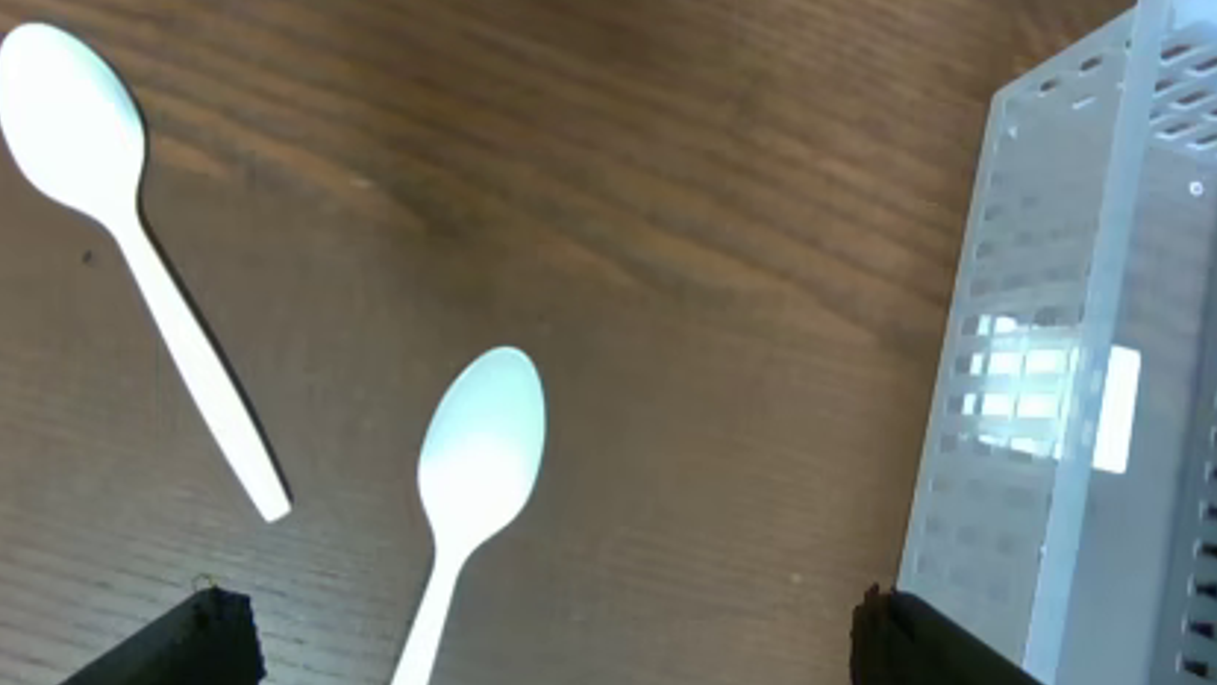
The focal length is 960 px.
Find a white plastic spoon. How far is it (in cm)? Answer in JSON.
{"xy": [63, 107], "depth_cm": 28.8}
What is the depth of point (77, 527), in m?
0.28
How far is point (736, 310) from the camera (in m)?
0.33
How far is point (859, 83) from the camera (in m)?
0.34
